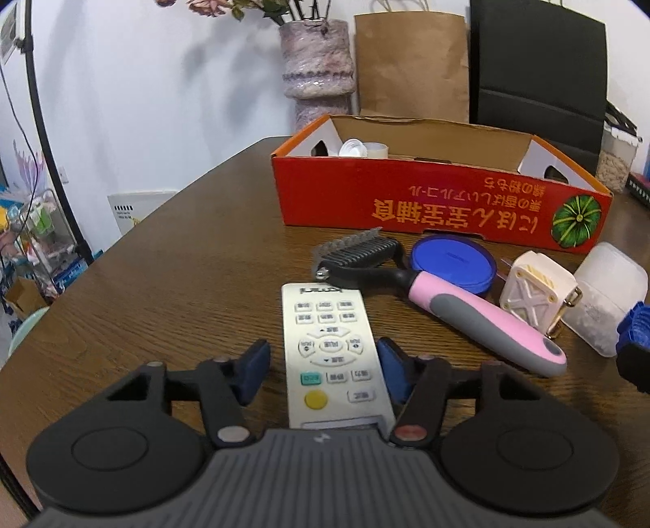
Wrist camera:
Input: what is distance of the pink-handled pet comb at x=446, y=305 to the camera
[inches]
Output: 6.5 in.
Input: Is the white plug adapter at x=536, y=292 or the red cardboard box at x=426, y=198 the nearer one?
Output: The white plug adapter.
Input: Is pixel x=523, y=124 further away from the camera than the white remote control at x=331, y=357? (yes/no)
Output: Yes.
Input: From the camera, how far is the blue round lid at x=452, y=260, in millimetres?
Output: 210 mm.
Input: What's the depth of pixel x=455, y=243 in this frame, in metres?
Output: 0.225 m.
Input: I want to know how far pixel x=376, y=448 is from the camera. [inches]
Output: 2.2 in.
